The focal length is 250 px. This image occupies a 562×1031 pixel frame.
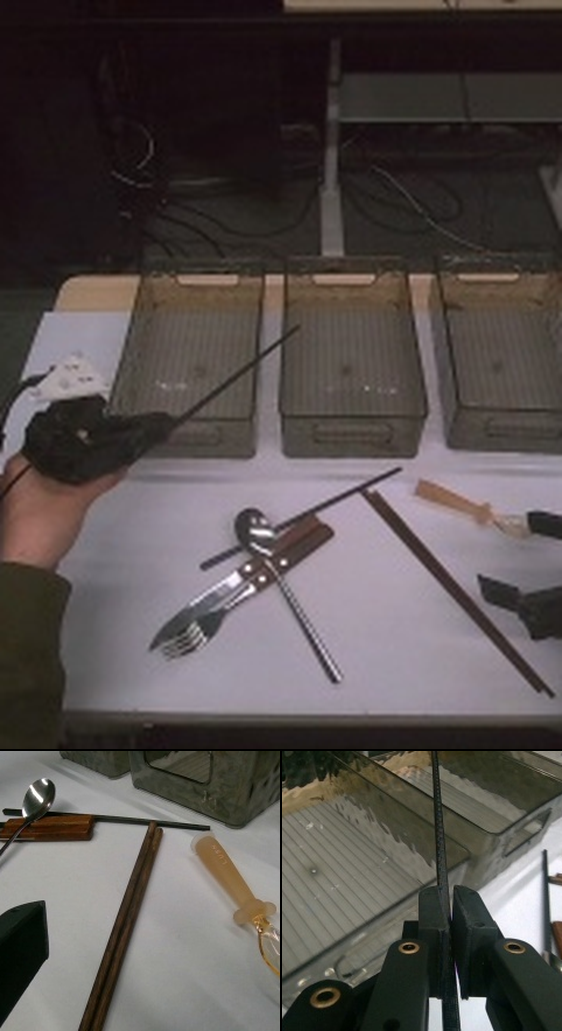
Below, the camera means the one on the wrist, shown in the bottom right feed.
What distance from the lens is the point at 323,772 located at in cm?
31.9

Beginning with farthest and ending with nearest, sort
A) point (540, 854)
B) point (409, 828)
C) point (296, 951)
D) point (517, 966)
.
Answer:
point (540, 854)
point (409, 828)
point (296, 951)
point (517, 966)

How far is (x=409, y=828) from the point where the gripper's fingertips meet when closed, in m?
0.135

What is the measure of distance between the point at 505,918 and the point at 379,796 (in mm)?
170

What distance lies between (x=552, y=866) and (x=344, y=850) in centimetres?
24.5

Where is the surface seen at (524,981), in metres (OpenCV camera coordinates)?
(0.023, 0.021, 0.057)

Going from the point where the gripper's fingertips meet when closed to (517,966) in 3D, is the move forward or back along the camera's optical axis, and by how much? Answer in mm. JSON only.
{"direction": "back", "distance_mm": 51}

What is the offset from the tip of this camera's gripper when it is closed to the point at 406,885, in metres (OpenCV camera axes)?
(-0.026, -0.013, 0.148)

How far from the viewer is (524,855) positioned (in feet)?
1.018

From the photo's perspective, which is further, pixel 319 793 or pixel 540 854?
pixel 319 793

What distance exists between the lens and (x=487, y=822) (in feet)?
1.141

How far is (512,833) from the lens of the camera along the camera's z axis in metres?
0.225

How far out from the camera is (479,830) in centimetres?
20.8

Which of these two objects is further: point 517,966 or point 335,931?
point 335,931

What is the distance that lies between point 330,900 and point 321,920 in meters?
0.022

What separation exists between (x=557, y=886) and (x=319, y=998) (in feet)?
0.940

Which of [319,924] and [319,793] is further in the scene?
[319,793]

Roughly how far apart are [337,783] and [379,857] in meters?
0.106

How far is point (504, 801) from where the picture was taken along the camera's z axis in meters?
0.351

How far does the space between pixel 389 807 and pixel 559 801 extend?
183mm

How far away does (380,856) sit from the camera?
28.3cm

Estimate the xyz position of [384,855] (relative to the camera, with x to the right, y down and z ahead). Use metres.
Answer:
(-0.043, -0.040, 0.285)

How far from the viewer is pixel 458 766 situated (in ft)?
1.282

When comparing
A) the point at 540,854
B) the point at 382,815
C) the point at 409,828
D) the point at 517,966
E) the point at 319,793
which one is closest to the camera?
the point at 517,966

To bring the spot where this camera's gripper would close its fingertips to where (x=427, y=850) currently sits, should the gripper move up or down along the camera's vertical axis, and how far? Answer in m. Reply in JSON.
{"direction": "up", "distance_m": 0.043}

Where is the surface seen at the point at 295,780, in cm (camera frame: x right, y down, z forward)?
(-15.8, -13.8, 31.5)

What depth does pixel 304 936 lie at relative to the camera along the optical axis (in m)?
0.215
